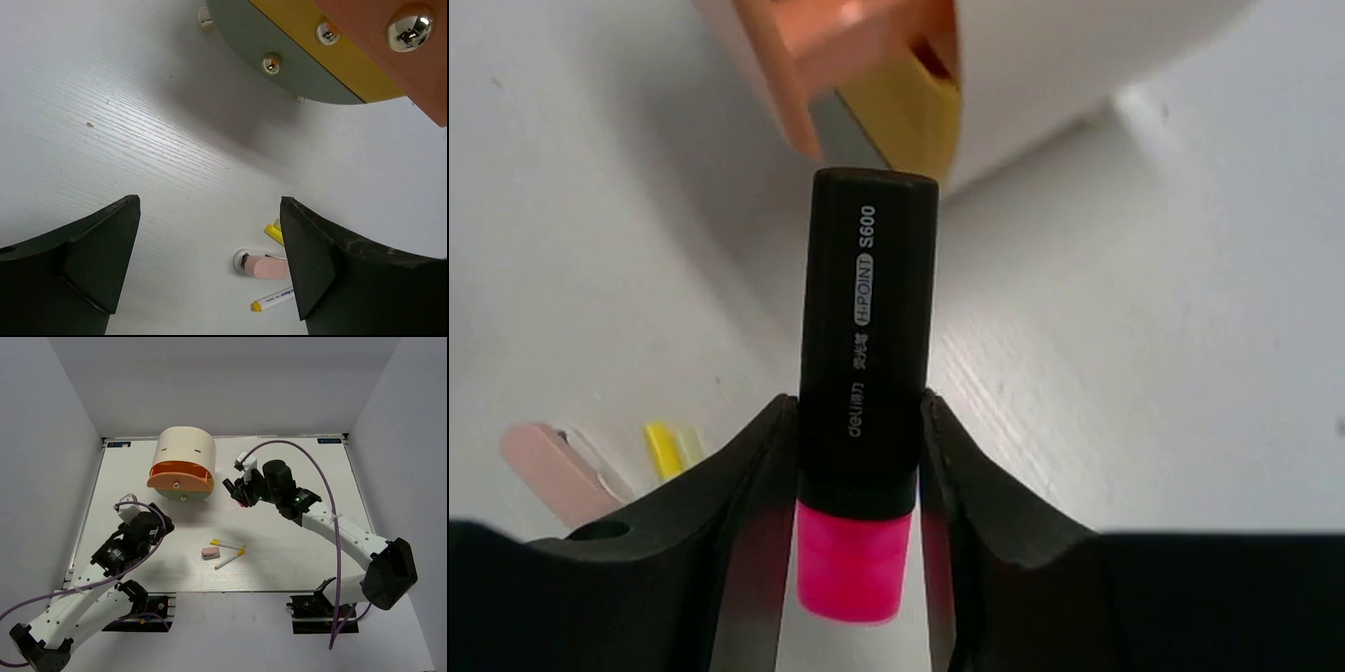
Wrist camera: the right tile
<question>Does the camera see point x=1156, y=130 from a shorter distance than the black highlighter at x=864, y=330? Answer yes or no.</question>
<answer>no</answer>
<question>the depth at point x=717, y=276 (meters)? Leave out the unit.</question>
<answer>0.369</answer>
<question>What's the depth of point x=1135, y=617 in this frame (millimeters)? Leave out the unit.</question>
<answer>31</answer>
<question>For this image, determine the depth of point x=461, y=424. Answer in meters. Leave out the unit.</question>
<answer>0.347</answer>
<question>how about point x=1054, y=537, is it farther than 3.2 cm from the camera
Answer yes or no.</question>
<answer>yes</answer>
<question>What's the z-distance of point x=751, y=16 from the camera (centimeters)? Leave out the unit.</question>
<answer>16.2</answer>
